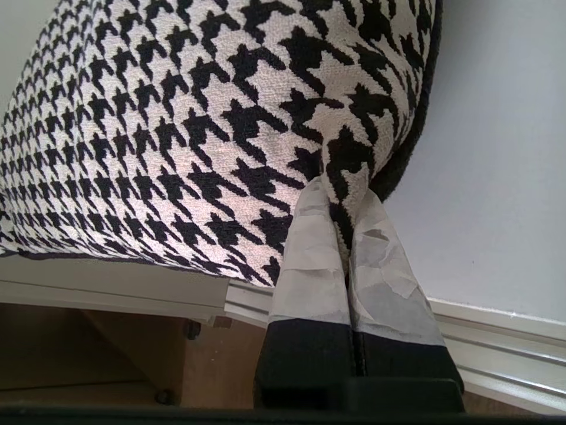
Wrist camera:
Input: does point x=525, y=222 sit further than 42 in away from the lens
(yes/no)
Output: No.
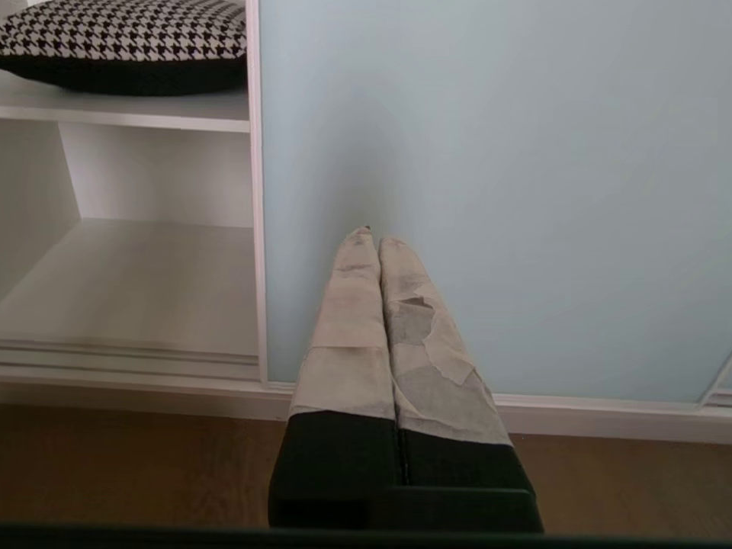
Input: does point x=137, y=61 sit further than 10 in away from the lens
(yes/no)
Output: Yes.
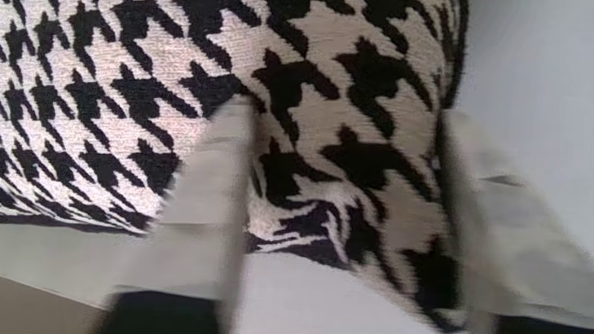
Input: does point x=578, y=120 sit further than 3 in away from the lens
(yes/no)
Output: Yes.
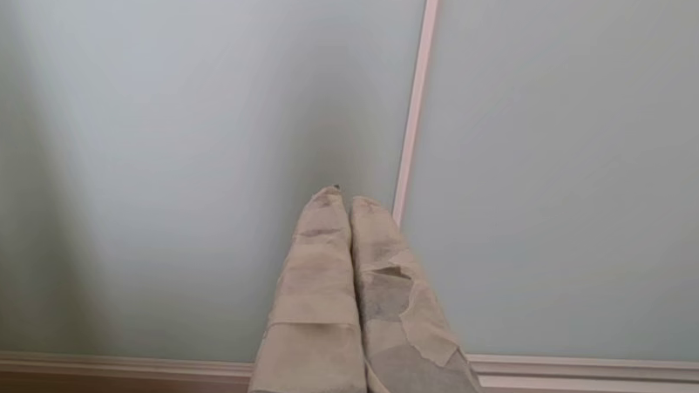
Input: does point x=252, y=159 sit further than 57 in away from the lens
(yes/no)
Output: No.
